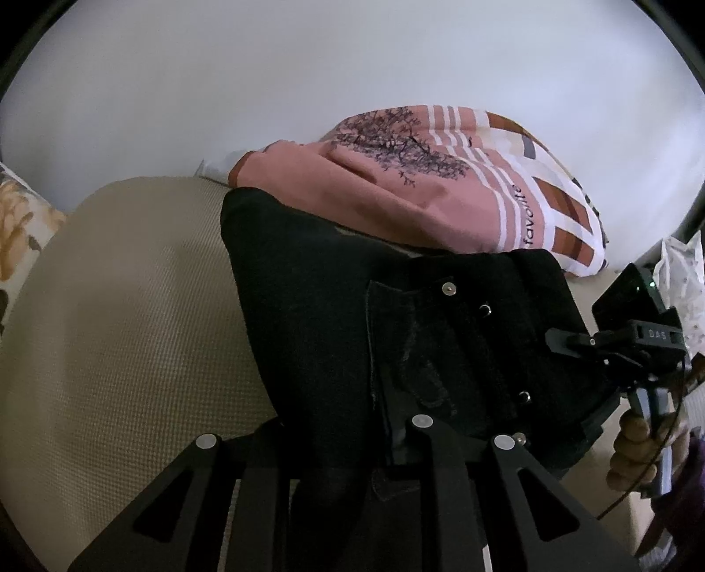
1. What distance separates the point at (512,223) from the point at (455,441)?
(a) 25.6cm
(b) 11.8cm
a
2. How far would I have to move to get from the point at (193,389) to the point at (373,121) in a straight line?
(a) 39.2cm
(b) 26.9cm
a
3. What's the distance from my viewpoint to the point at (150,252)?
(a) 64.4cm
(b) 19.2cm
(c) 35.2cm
b
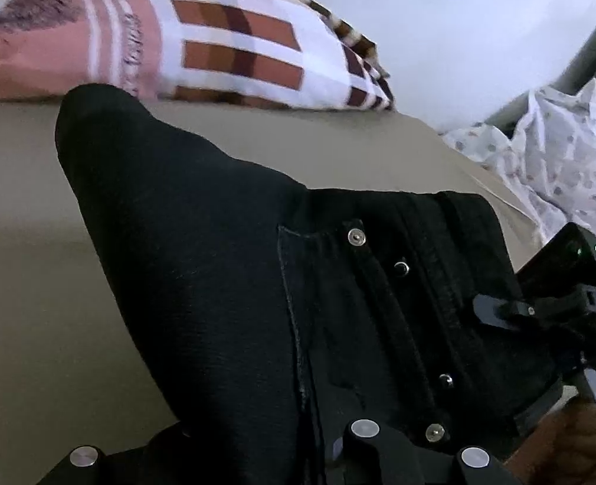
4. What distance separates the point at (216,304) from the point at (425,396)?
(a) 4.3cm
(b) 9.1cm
b
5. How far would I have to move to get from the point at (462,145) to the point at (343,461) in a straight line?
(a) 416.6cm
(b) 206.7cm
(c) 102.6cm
c
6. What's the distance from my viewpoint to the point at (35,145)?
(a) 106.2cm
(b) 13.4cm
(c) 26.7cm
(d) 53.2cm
c
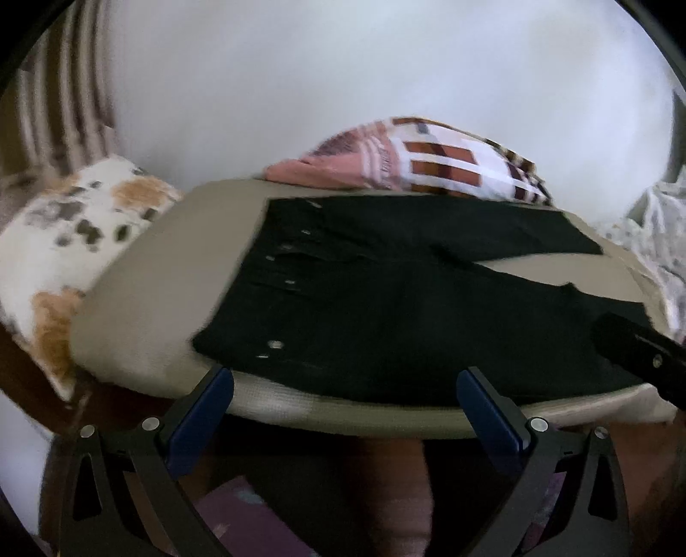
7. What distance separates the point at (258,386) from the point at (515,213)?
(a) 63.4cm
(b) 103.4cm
a
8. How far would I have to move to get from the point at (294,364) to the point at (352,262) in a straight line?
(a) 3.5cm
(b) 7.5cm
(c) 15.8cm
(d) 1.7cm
c
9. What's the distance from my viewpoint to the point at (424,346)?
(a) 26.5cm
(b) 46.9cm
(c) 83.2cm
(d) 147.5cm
a
